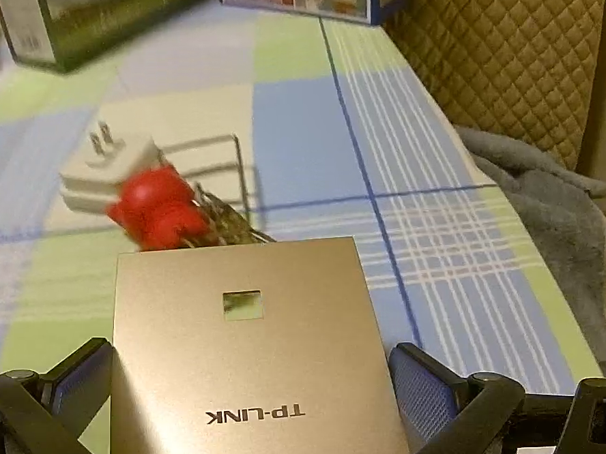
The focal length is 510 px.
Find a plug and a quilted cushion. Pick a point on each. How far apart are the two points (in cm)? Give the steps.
Plug: at (96, 172), depth ≈ 32.9 cm
Quilted cushion: at (498, 24), depth ≈ 62.7 cm
Offset in the image plane ≈ 51.8 cm
Depth offset = 62.7 - 32.9 = 29.8 cm
Total distance = √(offset in the image plane² + depth offset²) = √(51.8² + 29.8²) = 59.8 cm
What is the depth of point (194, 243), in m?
0.27
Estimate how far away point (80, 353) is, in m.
0.12
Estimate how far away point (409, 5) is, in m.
0.60
